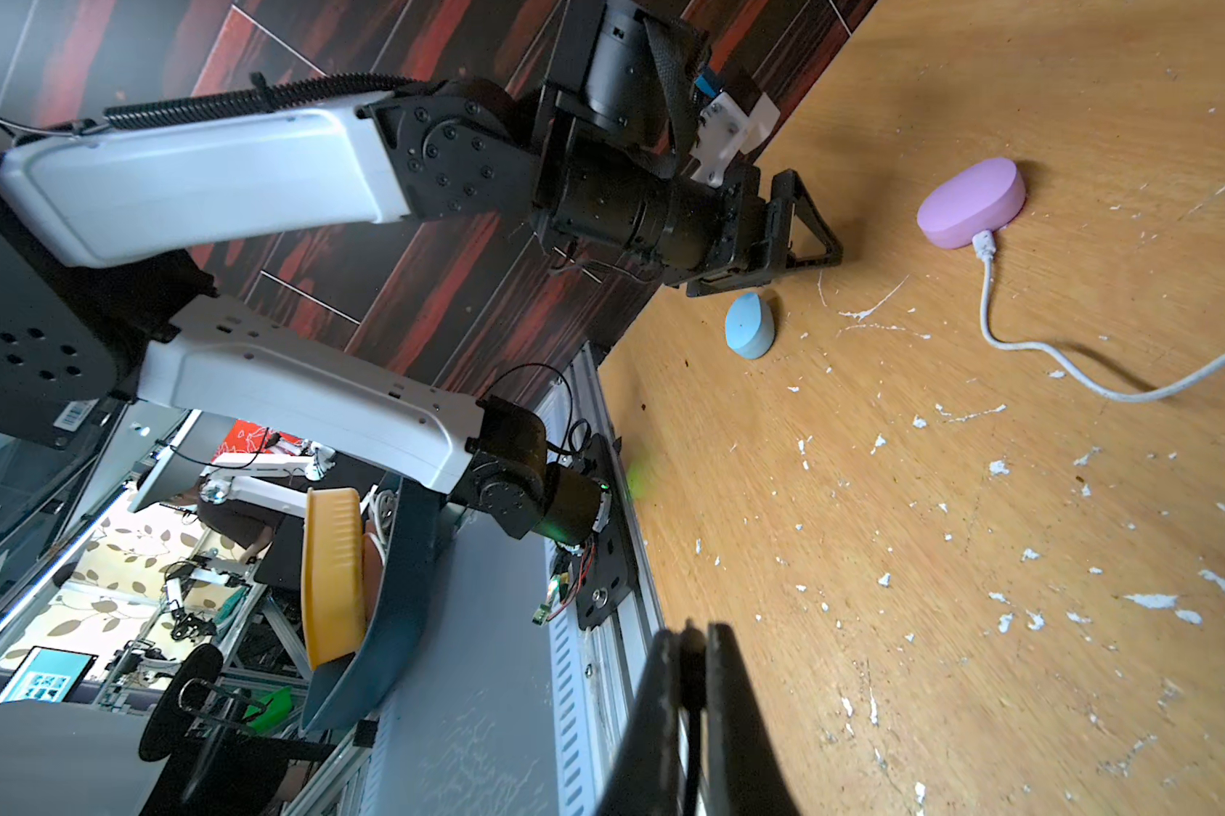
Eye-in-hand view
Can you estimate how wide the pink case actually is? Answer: Width-wise, the pink case comes in at 0.039 metres.
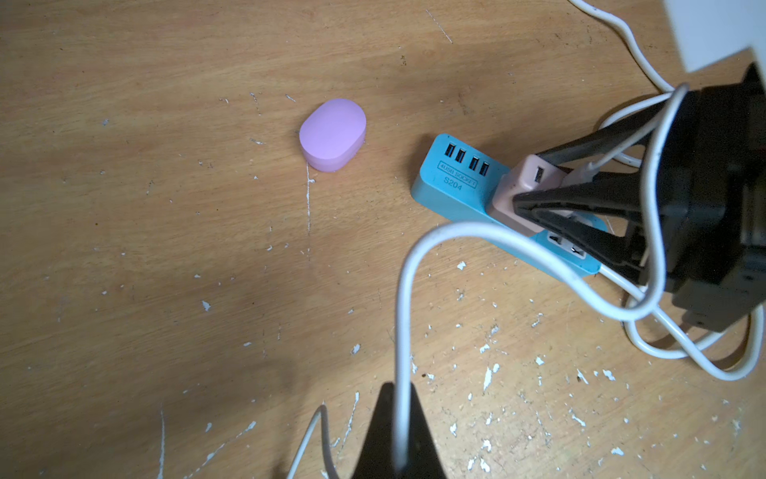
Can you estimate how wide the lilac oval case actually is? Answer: Width-wise, the lilac oval case comes in at 0.060 metres.
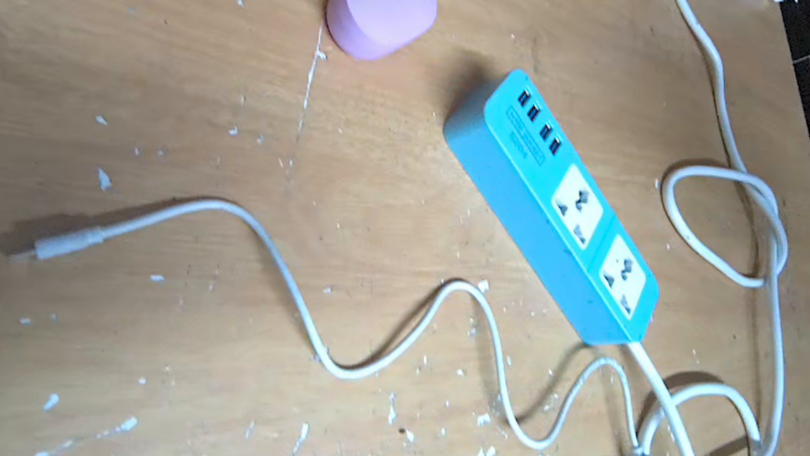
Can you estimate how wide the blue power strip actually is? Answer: Width-wise, the blue power strip comes in at 0.057 metres.
